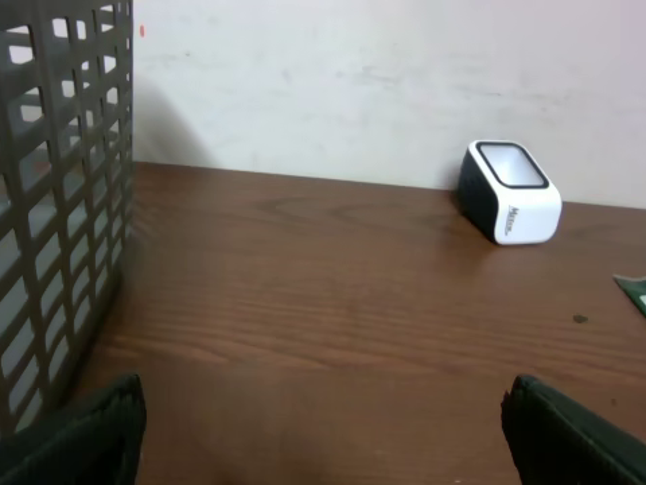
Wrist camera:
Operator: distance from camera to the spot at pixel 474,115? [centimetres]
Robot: Approx. 57.3 centimetres
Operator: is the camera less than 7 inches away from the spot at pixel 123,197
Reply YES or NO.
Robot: NO
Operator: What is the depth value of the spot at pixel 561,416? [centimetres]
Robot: Approx. 7.3 centimetres
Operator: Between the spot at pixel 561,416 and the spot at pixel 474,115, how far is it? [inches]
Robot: Approx. 22.1 inches
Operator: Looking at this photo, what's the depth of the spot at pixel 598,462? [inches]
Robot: Approx. 2.5 inches
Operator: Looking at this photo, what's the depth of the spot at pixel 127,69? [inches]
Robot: Approx. 12.1 inches
